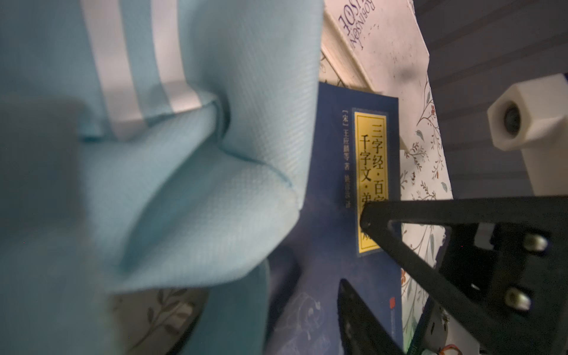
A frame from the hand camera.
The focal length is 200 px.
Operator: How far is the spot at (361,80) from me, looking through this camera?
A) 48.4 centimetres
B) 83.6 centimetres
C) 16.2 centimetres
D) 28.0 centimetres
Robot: C
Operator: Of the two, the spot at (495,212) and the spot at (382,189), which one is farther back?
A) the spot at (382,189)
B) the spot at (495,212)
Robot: A
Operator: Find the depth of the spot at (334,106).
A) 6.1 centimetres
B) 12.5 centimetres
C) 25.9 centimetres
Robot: B
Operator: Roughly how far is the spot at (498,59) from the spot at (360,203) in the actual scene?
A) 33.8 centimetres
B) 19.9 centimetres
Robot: A
